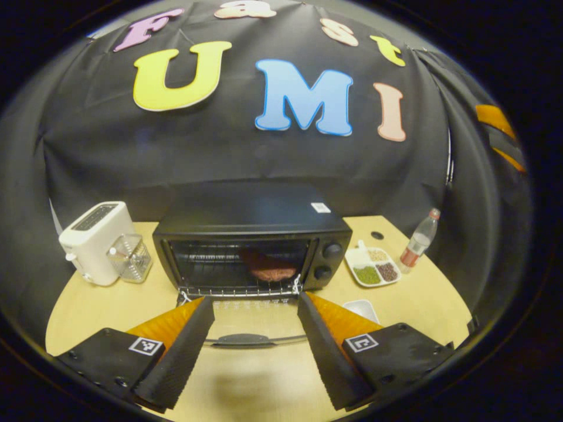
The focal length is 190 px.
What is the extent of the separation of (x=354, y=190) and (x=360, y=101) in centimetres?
40.9

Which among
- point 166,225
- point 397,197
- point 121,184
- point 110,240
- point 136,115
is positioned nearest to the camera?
point 166,225

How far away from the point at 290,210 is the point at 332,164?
0.39 m

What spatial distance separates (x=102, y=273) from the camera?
0.27 m

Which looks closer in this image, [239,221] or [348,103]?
[239,221]

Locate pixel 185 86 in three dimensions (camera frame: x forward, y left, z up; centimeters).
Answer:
(40.4, 27.3, 45.0)

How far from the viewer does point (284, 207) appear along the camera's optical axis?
36.4 cm

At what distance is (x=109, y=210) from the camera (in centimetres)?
35.2

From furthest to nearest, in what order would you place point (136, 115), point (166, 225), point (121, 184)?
point (121, 184), point (136, 115), point (166, 225)

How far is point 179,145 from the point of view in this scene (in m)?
0.49

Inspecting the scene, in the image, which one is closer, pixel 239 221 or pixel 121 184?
pixel 239 221

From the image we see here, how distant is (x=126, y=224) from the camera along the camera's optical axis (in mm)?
393

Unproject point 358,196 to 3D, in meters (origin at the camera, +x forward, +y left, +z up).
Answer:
(0.740, -0.325, 0.068)

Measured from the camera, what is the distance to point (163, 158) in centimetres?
49.3

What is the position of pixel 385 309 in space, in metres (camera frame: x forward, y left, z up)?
(0.327, -0.252, -0.247)

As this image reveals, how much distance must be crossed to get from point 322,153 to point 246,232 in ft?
1.57

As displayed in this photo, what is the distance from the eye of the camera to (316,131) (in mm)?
584

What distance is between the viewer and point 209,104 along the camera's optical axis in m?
0.46

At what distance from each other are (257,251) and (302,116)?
19.64 inches

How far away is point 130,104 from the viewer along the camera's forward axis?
0.36 meters

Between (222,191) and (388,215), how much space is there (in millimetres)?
792

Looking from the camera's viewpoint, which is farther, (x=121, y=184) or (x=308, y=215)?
(x=121, y=184)

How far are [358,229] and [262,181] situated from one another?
40.2cm
